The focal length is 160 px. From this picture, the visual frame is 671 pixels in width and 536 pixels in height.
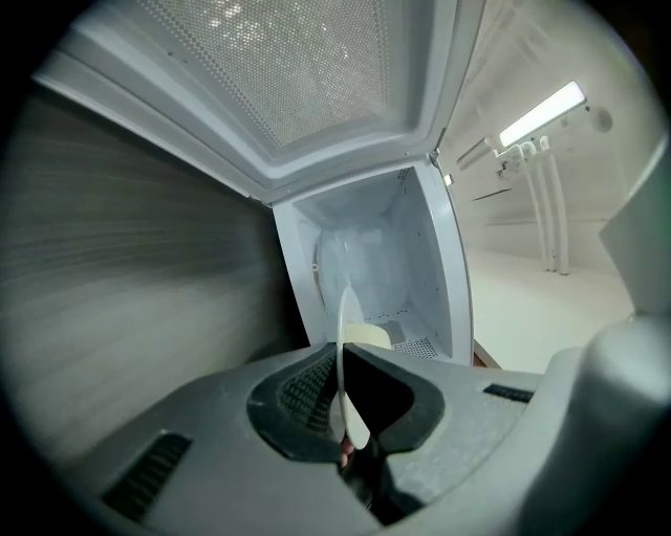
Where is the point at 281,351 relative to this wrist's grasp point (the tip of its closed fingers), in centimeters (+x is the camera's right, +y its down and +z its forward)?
(-8.0, 5.8, 7.5)

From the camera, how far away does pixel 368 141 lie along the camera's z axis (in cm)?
13.8

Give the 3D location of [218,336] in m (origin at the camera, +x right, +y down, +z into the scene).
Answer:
(-0.103, 0.062, 0.113)

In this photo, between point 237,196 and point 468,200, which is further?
point 468,200

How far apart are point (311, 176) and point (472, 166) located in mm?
2996

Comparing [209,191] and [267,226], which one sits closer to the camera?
[209,191]

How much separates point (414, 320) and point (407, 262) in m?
0.15

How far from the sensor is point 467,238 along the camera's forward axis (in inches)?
110.06

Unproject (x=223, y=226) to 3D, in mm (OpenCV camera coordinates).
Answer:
(-120, -42, 146)

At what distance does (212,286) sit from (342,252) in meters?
0.38

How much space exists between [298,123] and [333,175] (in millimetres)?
78

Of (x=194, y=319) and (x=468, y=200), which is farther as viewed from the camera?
(x=468, y=200)

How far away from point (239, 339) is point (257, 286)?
67 millimetres

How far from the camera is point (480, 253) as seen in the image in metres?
2.17

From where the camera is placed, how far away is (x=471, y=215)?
2491mm

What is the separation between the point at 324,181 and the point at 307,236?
0.317 ft

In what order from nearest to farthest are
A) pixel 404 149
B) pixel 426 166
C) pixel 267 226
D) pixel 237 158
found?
pixel 237 158 → pixel 404 149 → pixel 426 166 → pixel 267 226

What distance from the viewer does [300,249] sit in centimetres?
22.1

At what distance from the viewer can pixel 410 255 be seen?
1.224ft

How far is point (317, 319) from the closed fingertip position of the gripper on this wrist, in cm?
12.1

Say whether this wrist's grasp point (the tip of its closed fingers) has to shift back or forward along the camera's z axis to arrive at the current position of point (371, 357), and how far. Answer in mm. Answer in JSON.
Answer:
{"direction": "back", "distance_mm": 26}

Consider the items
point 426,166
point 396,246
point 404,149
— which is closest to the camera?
point 404,149

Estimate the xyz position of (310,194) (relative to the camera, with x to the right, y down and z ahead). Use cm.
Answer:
(-3.5, -9.9, 20.5)

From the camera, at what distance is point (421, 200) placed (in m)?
0.19

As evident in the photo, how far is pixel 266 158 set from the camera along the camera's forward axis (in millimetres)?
141

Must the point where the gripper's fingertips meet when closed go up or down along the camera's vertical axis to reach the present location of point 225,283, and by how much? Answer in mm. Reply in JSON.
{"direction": "up", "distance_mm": 36}

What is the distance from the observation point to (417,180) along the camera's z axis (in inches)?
7.11
